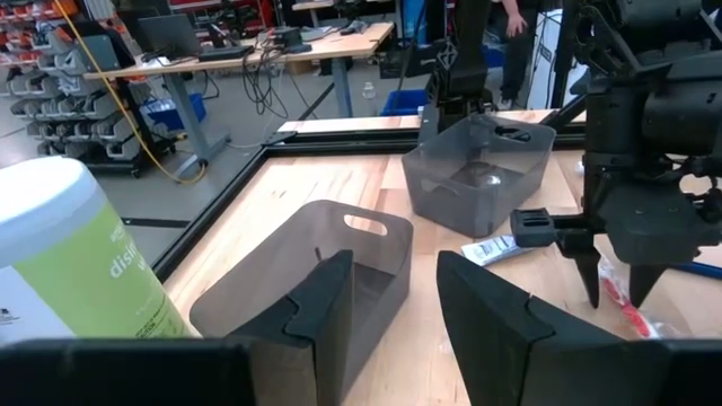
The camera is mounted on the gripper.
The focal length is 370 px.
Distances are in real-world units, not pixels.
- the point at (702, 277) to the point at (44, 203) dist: 23 in
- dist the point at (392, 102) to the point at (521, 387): 107 in
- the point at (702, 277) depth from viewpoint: 14 in
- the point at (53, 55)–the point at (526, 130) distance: 119 in
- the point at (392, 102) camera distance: 104 in
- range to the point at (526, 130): 21 in
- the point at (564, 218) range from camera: 13 in
